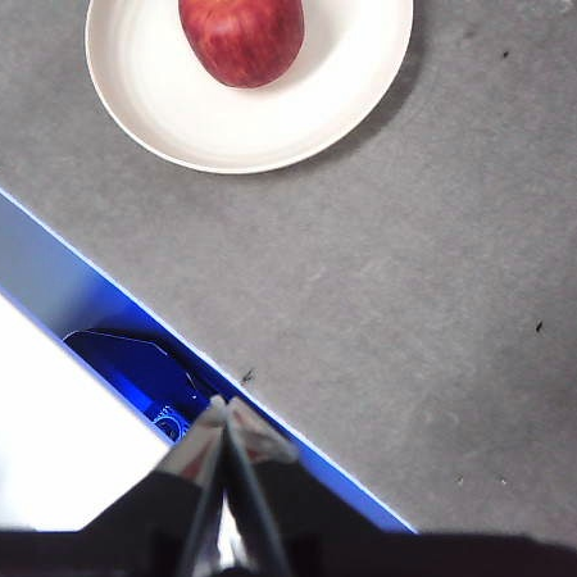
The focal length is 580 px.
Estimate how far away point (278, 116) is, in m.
0.361
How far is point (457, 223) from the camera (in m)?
0.334
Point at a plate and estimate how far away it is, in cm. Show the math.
Position in the image: (198, 122)
Opposite edges: (95, 87), (387, 87)
Apparent size = 387 - 95 = 292 px
True size ≈ 17.9 cm
Depth = focal length × true size / apparent size = 580 × 17.9 / 292 = 35.6 cm
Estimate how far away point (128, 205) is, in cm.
36.8
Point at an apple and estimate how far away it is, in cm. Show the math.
Position in the image: (246, 41)
Opposite edges: (190, 44), (301, 44)
Apparent size = 301 - 190 = 111 px
True size ≈ 6.5 cm
Depth = focal length × true size / apparent size = 580 × 6.5 / 111 = 34.0 cm
